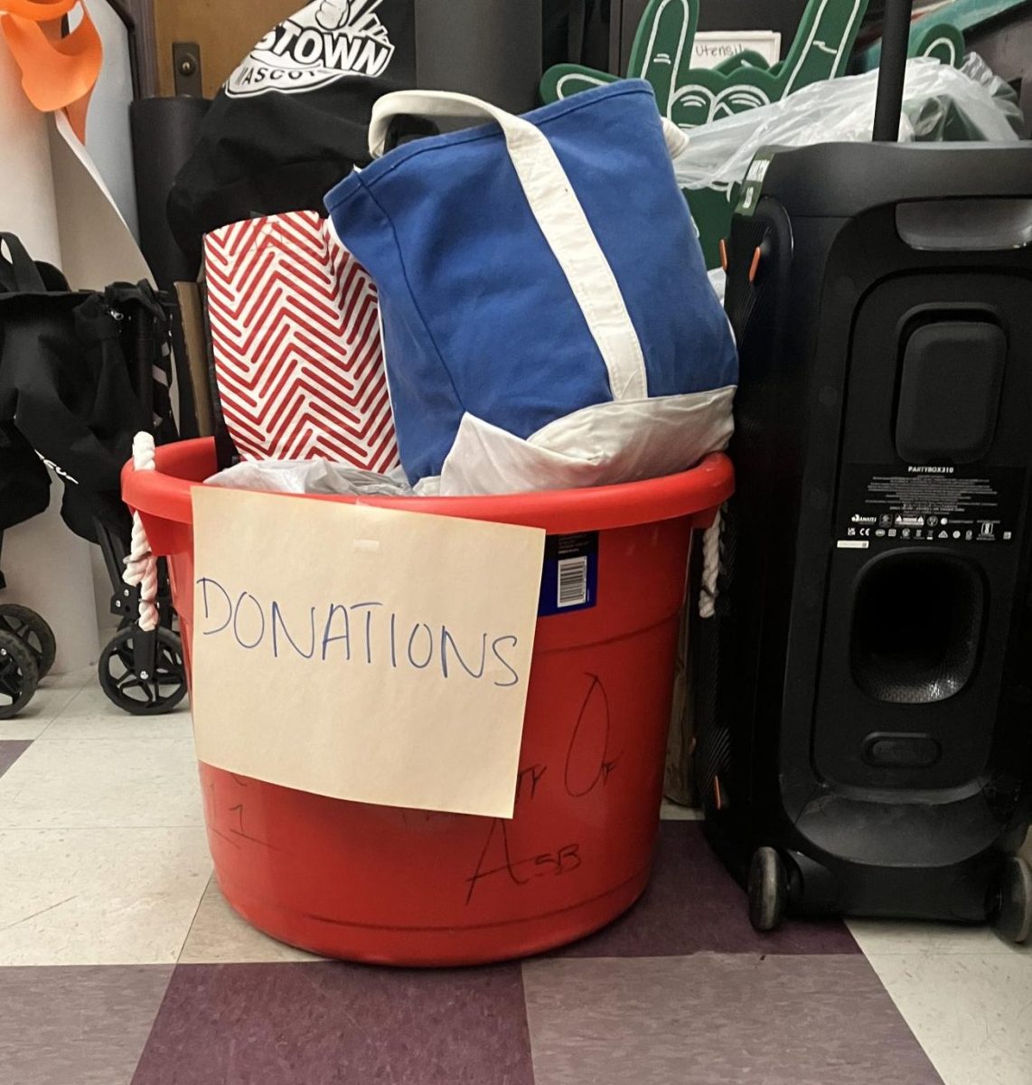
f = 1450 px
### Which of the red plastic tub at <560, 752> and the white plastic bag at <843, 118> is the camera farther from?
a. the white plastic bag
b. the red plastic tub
a

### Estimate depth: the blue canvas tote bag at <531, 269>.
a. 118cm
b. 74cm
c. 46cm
a

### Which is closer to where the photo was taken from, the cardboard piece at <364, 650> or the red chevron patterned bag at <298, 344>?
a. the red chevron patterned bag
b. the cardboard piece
b

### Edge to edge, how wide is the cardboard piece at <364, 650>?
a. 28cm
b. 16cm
a

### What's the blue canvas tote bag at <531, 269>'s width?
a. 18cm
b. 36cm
b

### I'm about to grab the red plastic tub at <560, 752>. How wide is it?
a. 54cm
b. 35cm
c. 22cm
a

